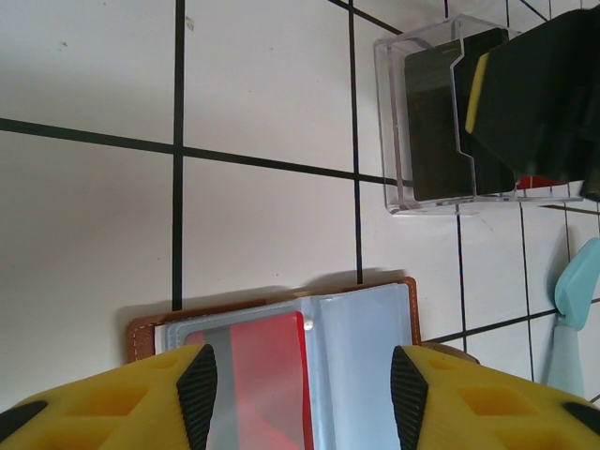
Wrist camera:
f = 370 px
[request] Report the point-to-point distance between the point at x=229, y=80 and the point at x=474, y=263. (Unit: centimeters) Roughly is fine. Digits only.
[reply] 21
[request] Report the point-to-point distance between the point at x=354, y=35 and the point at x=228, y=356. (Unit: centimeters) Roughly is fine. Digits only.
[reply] 19
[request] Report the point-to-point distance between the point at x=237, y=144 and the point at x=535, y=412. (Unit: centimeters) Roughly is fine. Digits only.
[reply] 14
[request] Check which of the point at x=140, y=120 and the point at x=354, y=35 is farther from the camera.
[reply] point at x=354, y=35
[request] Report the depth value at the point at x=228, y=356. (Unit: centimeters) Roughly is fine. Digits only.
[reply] 15
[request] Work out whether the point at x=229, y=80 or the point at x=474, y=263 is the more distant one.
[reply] point at x=474, y=263
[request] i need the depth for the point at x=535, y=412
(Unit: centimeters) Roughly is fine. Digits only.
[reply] 6
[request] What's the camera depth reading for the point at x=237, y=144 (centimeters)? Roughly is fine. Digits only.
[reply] 17
